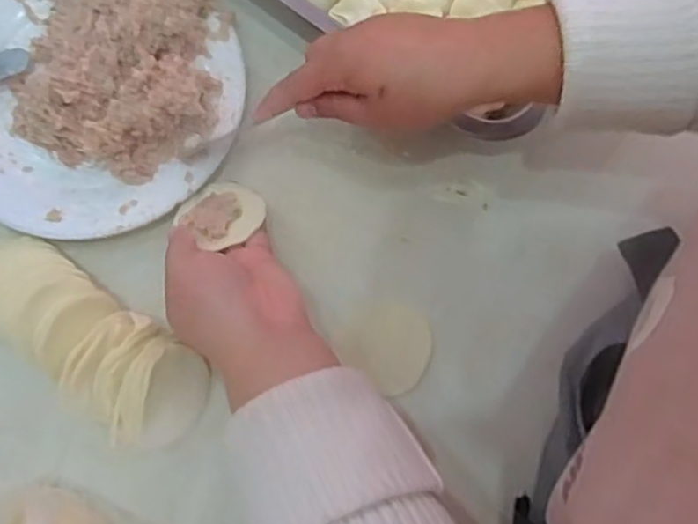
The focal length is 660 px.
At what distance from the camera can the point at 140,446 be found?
0.408 metres

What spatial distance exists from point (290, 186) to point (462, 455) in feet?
0.663

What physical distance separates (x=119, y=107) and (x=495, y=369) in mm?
305

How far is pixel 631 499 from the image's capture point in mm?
232

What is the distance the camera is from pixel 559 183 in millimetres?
487

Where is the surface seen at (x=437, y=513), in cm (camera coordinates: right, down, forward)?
(3.5, 10.6, 31.8)

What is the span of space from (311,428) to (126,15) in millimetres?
309

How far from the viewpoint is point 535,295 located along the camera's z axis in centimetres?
46.7

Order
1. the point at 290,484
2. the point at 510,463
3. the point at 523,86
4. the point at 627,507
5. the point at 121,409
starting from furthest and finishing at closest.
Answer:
the point at 510,463
the point at 121,409
the point at 523,86
the point at 290,484
the point at 627,507

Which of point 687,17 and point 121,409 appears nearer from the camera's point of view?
point 687,17

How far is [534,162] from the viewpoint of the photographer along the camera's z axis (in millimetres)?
491

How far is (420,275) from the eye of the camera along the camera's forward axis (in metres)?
0.465

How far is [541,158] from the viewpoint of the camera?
49.3cm

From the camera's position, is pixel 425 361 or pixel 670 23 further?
pixel 425 361

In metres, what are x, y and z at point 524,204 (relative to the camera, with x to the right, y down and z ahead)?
(0.118, -0.043, 0.479)

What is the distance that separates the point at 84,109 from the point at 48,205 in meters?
0.072

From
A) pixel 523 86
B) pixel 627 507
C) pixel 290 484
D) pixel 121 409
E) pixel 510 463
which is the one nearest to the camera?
pixel 627 507

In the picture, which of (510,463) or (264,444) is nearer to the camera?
(264,444)

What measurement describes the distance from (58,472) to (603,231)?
1.274 ft

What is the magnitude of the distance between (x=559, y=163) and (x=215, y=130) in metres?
0.247

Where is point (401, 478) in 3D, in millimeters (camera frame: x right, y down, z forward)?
(20, 91, 312)

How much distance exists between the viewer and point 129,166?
436mm

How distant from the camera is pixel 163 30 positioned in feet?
1.453
